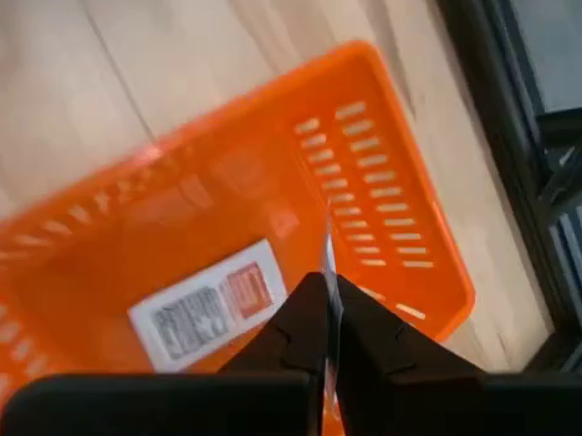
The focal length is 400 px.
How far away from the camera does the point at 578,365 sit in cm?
27.1

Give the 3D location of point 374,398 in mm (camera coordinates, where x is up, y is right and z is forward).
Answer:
(-29, 13, 64)

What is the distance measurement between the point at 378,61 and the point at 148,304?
12.7cm

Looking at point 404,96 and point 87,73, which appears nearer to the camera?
point 87,73

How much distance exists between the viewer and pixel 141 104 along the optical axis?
163mm

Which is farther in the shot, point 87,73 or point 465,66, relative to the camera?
point 465,66

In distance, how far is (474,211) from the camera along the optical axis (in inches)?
9.76

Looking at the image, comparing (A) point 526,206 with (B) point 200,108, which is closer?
(B) point 200,108

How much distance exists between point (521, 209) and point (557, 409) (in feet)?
0.854

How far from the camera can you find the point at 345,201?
192 mm

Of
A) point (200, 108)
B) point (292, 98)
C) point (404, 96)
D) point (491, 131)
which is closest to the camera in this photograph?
point (292, 98)

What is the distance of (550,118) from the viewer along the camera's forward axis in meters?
0.264

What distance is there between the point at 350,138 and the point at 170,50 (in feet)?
0.275

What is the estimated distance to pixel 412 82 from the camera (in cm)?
23.0

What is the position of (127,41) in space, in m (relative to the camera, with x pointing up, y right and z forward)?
(0.071, -0.066, 0.162)

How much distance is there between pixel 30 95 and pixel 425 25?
0.207m

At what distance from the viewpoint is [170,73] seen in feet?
0.554

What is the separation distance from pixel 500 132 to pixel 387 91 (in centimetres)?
14.6

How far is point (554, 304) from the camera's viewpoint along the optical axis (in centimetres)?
27.7

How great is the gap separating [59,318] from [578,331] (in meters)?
0.319

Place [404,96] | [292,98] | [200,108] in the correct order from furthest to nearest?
[404,96] → [200,108] → [292,98]

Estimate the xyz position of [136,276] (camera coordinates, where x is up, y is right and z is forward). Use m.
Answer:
(-0.023, -0.061, 0.159)

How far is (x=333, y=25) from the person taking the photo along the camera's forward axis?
0.207 metres
